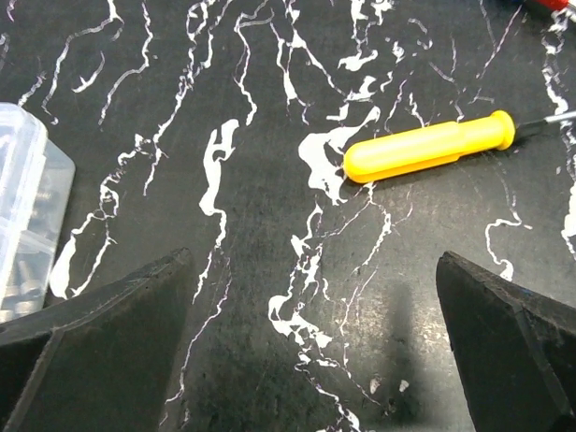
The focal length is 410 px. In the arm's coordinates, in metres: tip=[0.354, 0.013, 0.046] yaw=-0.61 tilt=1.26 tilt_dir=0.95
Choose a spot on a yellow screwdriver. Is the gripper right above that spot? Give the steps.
Yellow screwdriver: pixel (412, 151)
Where the gripper would land: (314, 278)
Offset right in the picture ≈ 0.044 m
Offset up in the picture ≈ 0.055 m
Picture right, in the arm's axes = (cos(yaw), sin(yaw)) = (cos(-0.61), sin(-0.61)) = (0.820, -0.573)
Picture up, in the arm's axes = (-sin(yaw), cos(yaw)) = (0.573, 0.820)
Move = offset right × picture right + offset up × picture up = 0.044 × (0.820, -0.573) + 0.055 × (0.573, 0.820) = (0.068, 0.020) m
New position = tip + move = (0.354, 0.013) + (0.068, 0.020) = (0.422, 0.033) m
Length of the move = √(0.068² + 0.020²) = 0.071 m
Lined up (within 0.02 m)? 0.071 ≥ 0.02, so no
